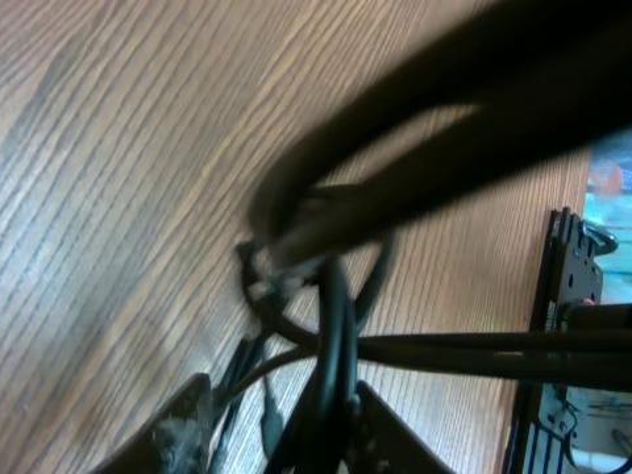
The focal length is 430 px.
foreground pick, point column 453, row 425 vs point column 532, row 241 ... point column 453, row 425
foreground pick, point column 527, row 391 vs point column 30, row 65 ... point column 30, row 65
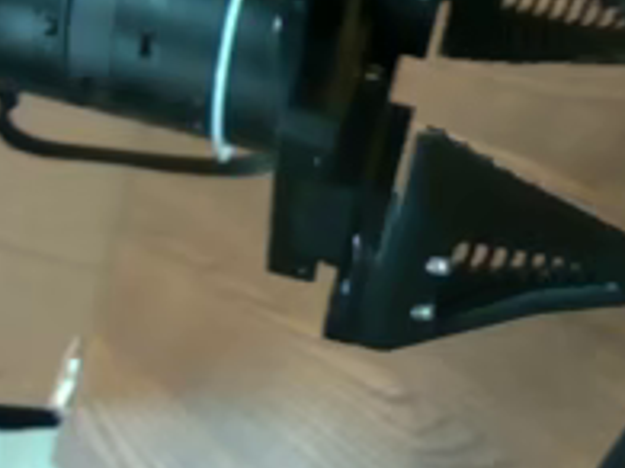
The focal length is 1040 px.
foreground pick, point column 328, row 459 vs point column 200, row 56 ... point column 200, row 56
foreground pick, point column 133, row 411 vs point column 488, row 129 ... point column 488, row 129
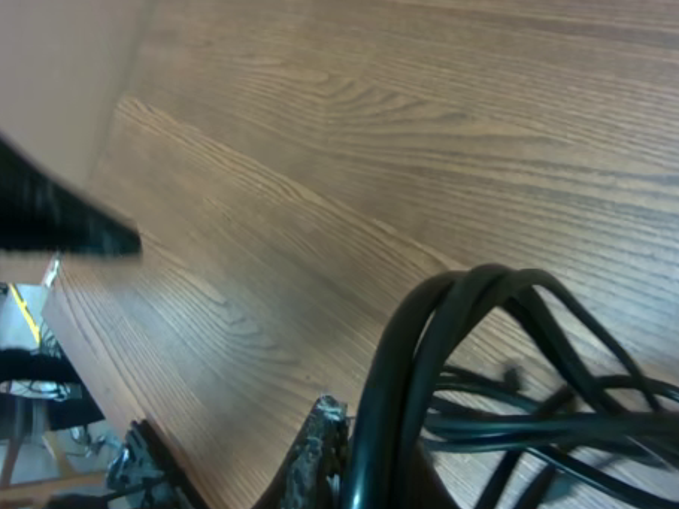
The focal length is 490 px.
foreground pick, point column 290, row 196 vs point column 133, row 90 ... point column 290, row 196
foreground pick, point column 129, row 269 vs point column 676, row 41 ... point column 676, row 41
